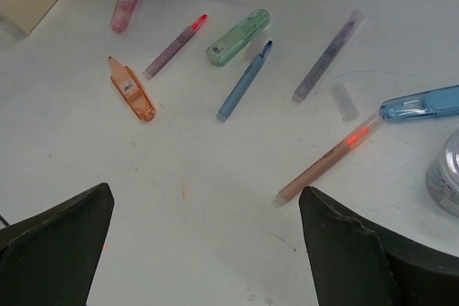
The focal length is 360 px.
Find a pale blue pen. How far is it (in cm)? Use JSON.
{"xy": [434, 101], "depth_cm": 30.7}
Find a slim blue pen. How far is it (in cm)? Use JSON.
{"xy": [244, 80], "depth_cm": 37.7}
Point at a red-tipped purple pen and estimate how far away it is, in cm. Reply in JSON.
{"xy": [173, 46], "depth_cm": 42.4}
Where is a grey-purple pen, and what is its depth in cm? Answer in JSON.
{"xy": [327, 56], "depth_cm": 36.0}
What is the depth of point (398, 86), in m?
0.33
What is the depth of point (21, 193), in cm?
41.6
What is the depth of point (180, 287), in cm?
32.2
